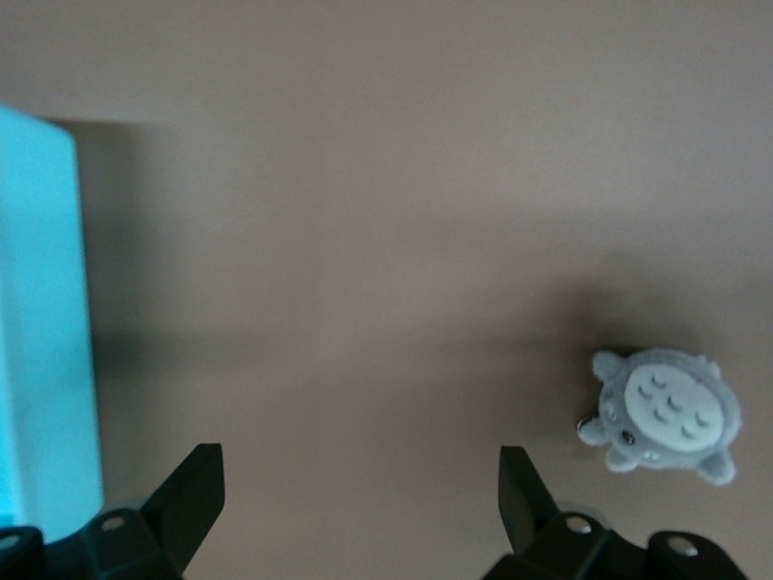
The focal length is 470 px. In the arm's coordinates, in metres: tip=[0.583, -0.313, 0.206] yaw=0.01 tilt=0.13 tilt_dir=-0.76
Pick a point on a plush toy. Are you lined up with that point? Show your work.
Plush toy: at (661, 413)
Where the gripper would land: (352, 328)
Offset right in the picture ≈ 0.224 m
Offset up in the picture ≈ -0.060 m
Picture right, in the arm's axes = (cos(yaw), sin(yaw)) = (cos(0.01), sin(0.01)) = (1.000, 0.010)
Picture up, in the arm's axes = (-sin(yaw), cos(yaw)) = (-0.010, 1.000)
Move = offset right · picture right + offset up · picture up = 0.224 · (1.000, 0.010) + (-0.060) · (-0.010, 1.000) = (0.225, -0.058) m
Goal = tip + move = (0.583, -0.313) + (0.225, -0.058) = (0.808, -0.371) m
Distance to move = √(0.225² + (-0.058)²) = 0.232 m
Lined up (within 0.02 m)? 0.232 ≥ 0.02, so no
